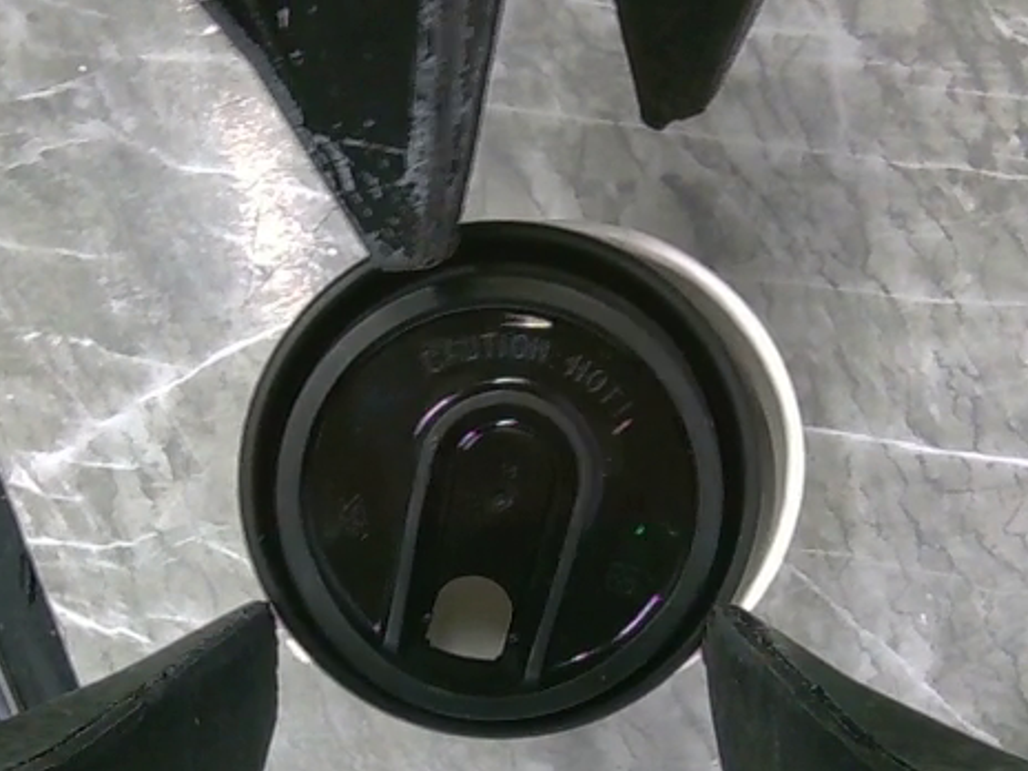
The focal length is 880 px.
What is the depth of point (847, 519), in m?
0.248
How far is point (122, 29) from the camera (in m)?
0.235
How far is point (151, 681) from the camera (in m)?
0.106
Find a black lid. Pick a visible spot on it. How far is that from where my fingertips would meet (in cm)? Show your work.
Where the fingertips would meet: at (489, 626), depth ≈ 14.9 cm
Black lid: at (492, 433), depth ≈ 13.5 cm
Ahead = object depth − fingertip depth = 13.5 − 14.9 = -1.4 cm
Right of the fingertips ≈ 0.1 cm
Down from the fingertips ≈ -3.2 cm
Straight-line distance = √(ahead² + right² + down²) = √((-1.4)² + 0.1² + (-3.2)²) = 3.5 cm
